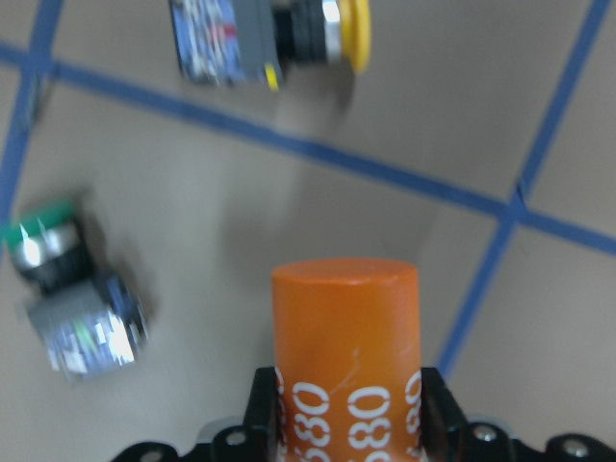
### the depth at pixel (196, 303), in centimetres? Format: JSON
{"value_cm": 22.6}

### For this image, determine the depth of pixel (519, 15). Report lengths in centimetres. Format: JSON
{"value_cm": 21.3}

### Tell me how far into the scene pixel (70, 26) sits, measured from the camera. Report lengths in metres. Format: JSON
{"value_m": 0.195}

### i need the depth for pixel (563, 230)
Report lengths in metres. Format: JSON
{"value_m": 0.238}

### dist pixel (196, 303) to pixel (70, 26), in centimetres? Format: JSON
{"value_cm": 13.9}

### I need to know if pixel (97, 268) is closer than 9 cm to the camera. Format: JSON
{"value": false}

